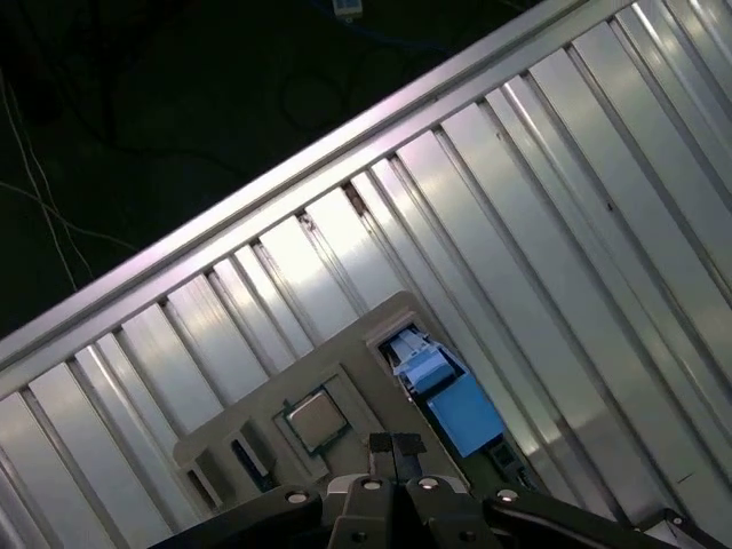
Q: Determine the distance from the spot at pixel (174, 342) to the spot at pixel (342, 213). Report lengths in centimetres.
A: 15.6 cm
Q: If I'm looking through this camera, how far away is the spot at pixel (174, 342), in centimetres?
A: 33.3 cm
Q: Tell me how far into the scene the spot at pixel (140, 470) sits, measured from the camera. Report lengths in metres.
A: 0.330 m
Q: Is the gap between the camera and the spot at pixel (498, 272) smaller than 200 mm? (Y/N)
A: N
